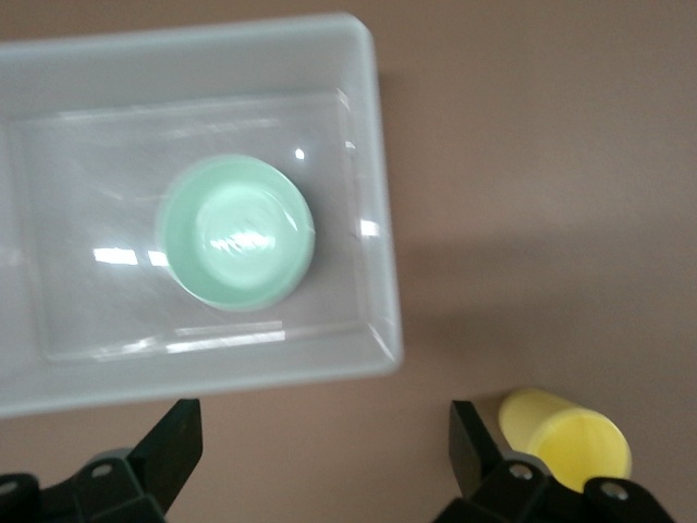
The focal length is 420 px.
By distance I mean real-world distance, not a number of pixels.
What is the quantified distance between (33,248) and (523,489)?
423 mm

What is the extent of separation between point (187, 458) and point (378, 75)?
34.7cm

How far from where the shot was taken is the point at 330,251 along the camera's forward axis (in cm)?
38.3

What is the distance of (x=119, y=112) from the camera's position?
367 millimetres

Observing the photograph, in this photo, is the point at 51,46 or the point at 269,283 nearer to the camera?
the point at 51,46

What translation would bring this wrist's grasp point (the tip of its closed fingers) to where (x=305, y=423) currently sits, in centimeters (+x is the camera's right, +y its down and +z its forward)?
(-3.2, 8.1, 21.9)

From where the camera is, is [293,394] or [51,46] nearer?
[51,46]

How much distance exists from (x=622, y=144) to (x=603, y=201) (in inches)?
2.21

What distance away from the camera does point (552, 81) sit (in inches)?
15.32

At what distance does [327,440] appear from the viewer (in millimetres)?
385

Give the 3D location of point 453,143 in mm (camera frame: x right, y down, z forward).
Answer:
(93, -112, 385)

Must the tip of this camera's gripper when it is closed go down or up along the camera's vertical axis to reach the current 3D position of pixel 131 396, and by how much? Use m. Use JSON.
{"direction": "down", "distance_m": 0.026}

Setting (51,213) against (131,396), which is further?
(51,213)

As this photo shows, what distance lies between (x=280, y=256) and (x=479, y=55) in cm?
25.9

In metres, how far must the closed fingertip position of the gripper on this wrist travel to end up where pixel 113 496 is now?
0.08

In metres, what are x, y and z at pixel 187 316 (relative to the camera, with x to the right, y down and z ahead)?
(-0.147, 0.045, 0.377)

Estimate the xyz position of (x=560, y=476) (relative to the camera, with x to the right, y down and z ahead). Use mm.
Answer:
(177, 179, 355)

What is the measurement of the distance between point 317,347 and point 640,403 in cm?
31.5

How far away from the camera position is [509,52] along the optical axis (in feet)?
1.27

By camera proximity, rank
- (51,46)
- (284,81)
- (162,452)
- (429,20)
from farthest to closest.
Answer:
(429,20)
(284,81)
(51,46)
(162,452)

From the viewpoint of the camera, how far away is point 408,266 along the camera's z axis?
1.266ft

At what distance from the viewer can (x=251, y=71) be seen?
33.1 centimetres

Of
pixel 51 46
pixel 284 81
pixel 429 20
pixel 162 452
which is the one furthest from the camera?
pixel 429 20

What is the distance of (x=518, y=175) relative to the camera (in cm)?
38.9

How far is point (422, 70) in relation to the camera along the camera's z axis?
38.2cm

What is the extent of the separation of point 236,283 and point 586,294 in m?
0.33

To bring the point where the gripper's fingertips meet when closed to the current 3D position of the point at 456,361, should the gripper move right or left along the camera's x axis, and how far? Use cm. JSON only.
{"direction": "right", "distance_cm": 10.7}
